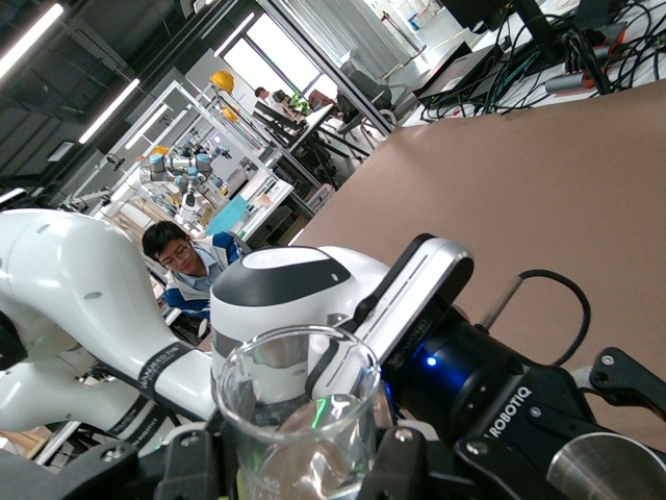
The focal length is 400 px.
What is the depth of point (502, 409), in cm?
23.0
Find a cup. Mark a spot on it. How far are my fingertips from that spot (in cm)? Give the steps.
Where the fingertips would meet: pixel (308, 398), depth ≈ 16.4 cm
Cup: pixel (297, 388), depth ≈ 15.5 cm
Ahead = object depth - fingertip depth = 15.5 - 16.4 = -0.9 cm
Right of the fingertips ≈ -0.4 cm
Down from the fingertips ≈ -0.7 cm
Straight-line distance = sqrt(ahead^2 + right^2 + down^2) = sqrt((-0.9)^2 + (-0.4)^2 + (-0.7)^2) = 1.2 cm
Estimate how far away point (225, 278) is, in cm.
35.5
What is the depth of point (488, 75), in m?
1.008
